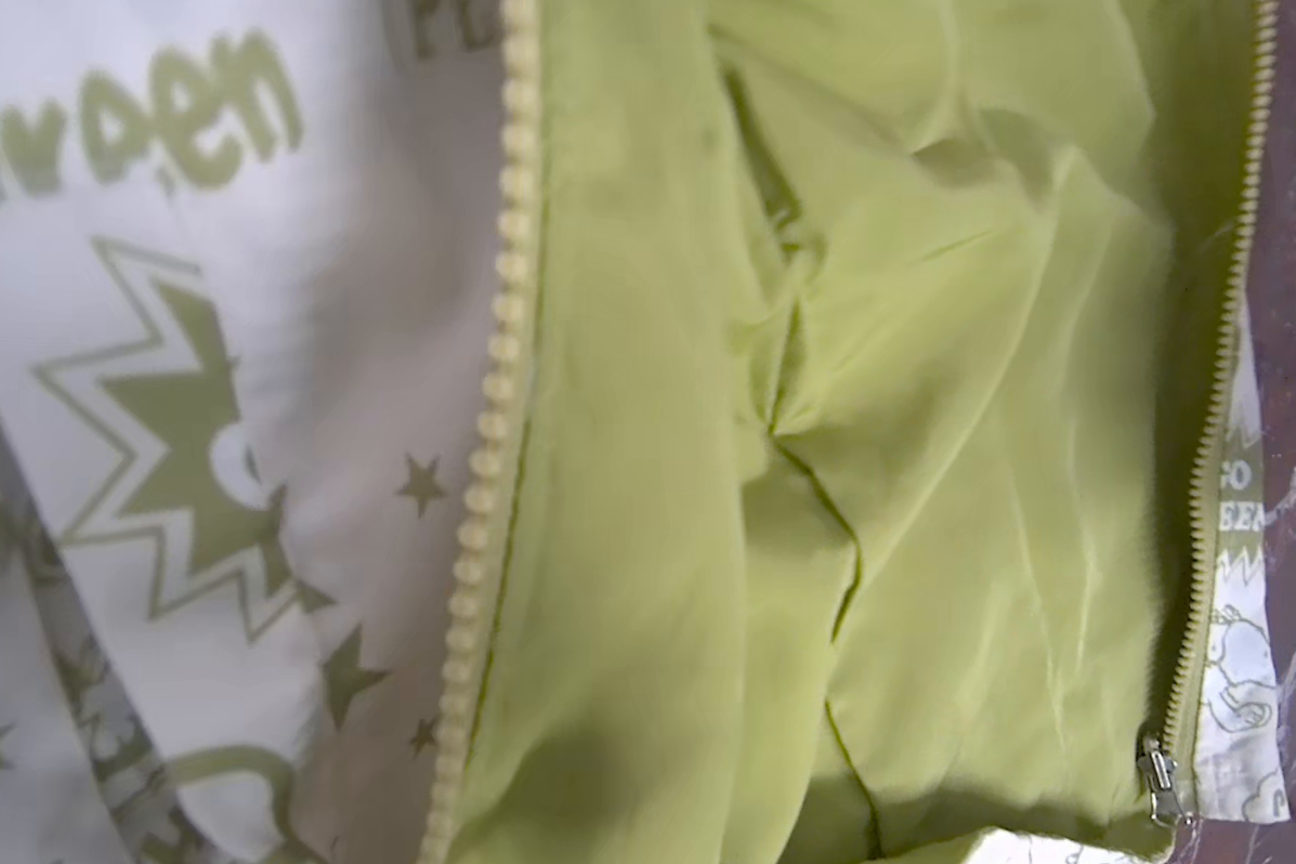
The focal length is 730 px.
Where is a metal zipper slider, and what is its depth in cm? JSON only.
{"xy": [1157, 766], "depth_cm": 27.4}
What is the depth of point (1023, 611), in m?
0.223
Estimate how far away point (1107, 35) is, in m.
0.207
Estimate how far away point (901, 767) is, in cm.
19.9
